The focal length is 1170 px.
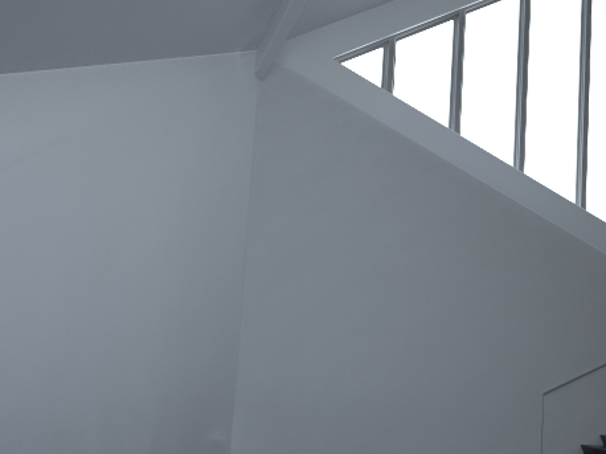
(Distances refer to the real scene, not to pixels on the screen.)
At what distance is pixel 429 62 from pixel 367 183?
2.67 meters

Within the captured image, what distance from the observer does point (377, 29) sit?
18.2 metres

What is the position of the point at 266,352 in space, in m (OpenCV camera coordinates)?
(-0.53, 1.81, 17.07)

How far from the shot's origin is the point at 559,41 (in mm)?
20414

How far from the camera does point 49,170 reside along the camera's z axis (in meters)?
12.6

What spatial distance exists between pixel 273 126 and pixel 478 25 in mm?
4552

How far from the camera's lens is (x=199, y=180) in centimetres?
1573

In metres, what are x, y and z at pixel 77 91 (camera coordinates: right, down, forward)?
(-2.57, -1.54, 13.26)

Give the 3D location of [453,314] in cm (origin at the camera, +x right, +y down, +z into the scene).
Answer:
(233, 135, 1841)

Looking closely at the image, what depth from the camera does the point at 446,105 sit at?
19362 millimetres

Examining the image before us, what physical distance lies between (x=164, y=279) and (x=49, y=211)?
264 centimetres

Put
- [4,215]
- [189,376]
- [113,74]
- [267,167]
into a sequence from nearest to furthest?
[4,215]
[113,74]
[189,376]
[267,167]

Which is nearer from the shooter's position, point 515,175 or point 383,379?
point 383,379

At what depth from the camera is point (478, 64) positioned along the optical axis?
64.6 feet

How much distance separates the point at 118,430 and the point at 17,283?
2.72m

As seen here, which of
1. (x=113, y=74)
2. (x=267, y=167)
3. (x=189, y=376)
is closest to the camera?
(x=113, y=74)

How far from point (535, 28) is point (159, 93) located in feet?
26.9

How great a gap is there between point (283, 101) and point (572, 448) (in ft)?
23.9

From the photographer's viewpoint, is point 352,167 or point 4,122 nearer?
point 4,122

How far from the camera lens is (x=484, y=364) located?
731 inches

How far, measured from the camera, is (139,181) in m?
14.3

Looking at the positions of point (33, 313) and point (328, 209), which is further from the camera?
point (328, 209)

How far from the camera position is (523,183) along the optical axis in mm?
19141
